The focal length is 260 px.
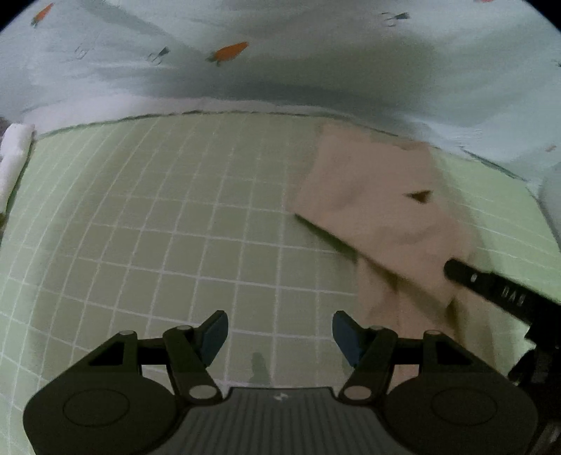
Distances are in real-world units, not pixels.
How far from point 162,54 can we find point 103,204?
12.04 inches

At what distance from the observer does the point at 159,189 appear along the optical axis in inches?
12.24

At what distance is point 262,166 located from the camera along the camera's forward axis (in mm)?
363

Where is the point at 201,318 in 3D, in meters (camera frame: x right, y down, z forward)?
(-0.081, 0.057, 0.237)

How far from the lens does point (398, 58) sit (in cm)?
34.5

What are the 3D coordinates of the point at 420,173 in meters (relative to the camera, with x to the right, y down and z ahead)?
(0.256, -0.162, 0.426)

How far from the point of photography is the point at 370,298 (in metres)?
0.277

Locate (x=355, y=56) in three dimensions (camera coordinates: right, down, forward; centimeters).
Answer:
(12.7, -36.8, 35.3)

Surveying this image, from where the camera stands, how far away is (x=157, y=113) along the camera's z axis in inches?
15.73

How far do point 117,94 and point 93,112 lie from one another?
0.065m

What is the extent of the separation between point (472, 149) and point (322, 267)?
584 mm

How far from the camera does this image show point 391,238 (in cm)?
30.5

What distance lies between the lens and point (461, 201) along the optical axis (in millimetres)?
418

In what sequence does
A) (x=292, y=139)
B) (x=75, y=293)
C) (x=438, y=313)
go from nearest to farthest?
(x=75, y=293) → (x=438, y=313) → (x=292, y=139)

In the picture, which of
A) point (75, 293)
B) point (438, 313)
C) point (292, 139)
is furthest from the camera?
point (292, 139)

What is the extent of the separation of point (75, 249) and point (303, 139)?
15.30 inches

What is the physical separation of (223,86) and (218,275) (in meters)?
0.372

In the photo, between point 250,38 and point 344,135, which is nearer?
point 250,38

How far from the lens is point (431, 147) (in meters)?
0.503

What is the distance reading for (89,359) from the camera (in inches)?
2.55

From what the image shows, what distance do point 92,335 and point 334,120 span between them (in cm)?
53.3

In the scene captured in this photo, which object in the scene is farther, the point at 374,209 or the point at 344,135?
the point at 344,135

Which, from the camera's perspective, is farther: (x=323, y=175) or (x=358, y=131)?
(x=358, y=131)
